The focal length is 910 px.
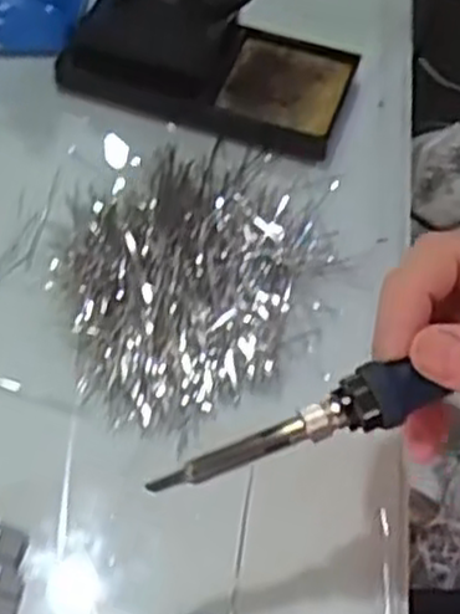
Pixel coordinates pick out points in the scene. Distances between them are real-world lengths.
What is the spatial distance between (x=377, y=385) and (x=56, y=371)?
16.3 centimetres

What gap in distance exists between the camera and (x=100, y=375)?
408 millimetres

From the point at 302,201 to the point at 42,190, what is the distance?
0.449 ft

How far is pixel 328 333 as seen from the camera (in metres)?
0.435

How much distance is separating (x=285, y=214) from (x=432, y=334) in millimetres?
186

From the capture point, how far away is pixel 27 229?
0.451m

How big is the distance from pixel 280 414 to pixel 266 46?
0.228 meters

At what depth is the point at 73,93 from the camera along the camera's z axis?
513mm

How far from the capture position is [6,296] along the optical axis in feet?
1.413

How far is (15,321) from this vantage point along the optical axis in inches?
16.65

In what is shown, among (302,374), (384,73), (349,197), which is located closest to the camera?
(302,374)

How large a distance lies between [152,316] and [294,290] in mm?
72

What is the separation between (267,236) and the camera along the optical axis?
461 millimetres

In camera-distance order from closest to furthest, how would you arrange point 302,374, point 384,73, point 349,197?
point 302,374 → point 349,197 → point 384,73

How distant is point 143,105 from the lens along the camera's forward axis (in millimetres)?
506

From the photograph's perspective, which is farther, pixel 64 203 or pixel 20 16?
pixel 20 16

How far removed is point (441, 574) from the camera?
2.768 feet

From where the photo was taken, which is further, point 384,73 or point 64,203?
point 384,73

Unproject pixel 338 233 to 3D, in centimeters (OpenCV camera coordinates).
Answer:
(5.5, -3.8, 46.7)

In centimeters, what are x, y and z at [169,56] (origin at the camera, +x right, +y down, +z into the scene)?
(-3.3, -13.8, 49.5)

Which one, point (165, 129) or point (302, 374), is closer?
point (302, 374)

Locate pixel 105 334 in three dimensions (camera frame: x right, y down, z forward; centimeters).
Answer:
(-5.8, 1.3, 42.0)

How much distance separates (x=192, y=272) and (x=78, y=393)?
0.258 feet
